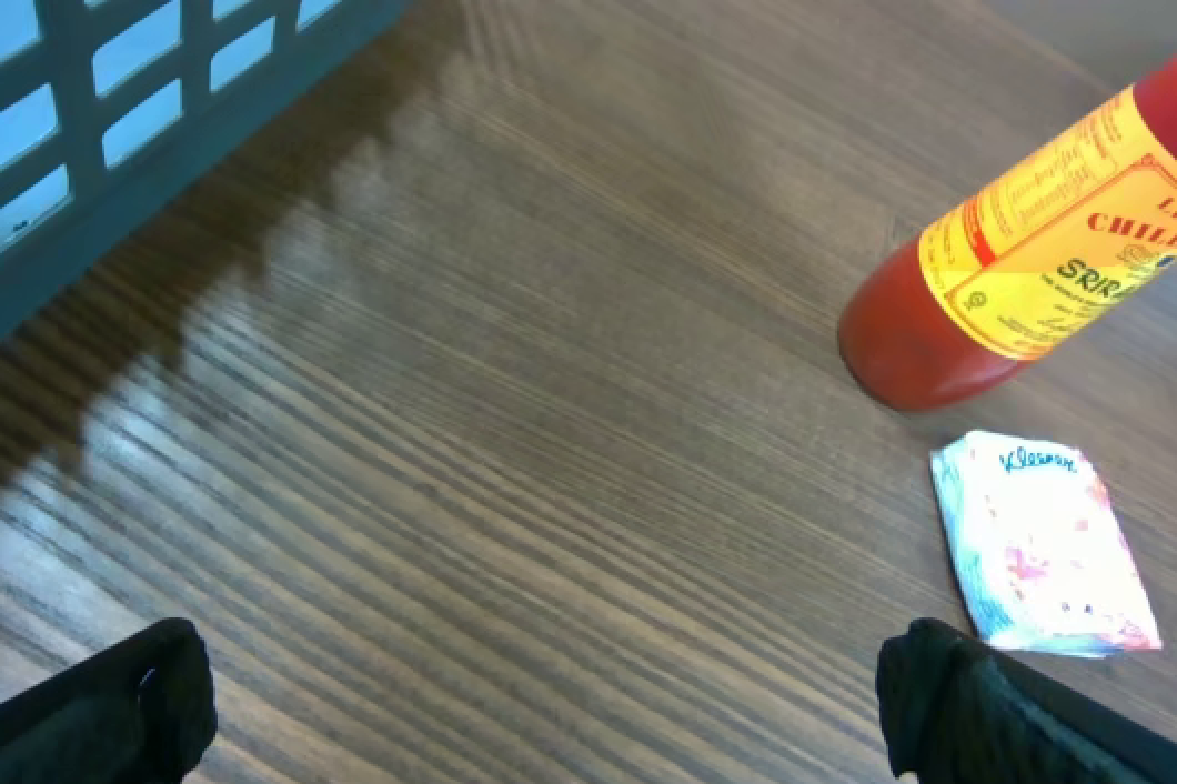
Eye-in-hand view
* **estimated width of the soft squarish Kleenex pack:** 5.8 cm
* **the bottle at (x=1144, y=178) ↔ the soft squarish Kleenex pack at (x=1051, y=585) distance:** 12.7 cm
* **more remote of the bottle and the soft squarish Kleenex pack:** the soft squarish Kleenex pack
